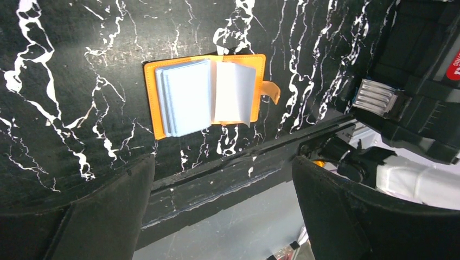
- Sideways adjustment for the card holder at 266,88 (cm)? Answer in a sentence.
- Measured left/right from the fingertips, the card holder at 266,88 sits 6.2 cm to the right.
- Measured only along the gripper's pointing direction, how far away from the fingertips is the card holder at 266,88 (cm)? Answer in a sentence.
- The axial distance from the jaws to the card holder at 266,88 is 19.0 cm.
